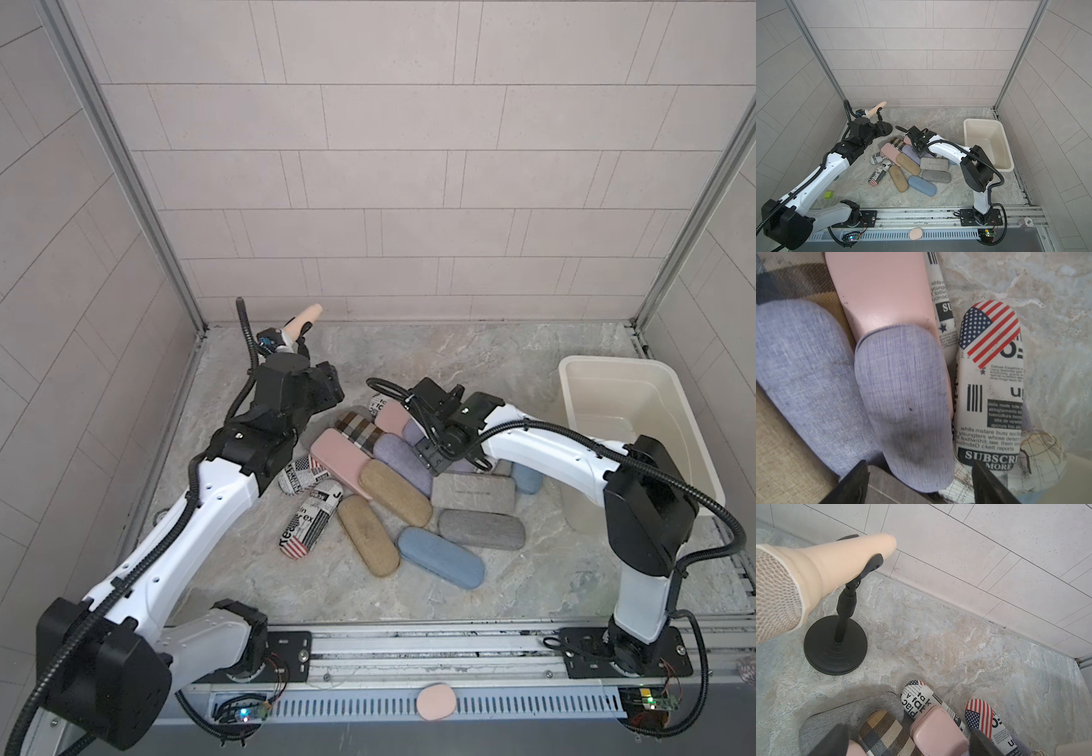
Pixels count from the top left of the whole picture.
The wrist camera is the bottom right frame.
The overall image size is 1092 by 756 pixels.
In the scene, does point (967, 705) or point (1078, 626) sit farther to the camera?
point (1078, 626)

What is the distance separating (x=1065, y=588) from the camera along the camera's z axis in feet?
1.708

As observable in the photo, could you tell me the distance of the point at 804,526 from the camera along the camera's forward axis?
1.398ft

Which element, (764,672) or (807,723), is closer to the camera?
(807,723)

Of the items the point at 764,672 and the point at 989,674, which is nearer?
the point at 764,672

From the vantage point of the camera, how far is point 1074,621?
608 mm

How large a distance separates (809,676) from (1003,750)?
0.360 m

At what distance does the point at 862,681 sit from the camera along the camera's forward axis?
34.4 centimetres

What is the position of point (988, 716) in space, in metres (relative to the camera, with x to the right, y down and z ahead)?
(0.119, 0.152, 0.370)

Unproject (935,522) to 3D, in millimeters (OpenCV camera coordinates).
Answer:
(24, -224, 413)

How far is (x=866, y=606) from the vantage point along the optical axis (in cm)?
42.0

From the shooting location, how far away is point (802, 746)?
9.47 inches

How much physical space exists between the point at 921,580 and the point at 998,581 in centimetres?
20.9

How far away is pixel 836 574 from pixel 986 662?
0.456 m

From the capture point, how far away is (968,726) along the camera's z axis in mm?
369

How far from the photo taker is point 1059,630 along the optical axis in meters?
0.646

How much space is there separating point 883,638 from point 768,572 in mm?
321
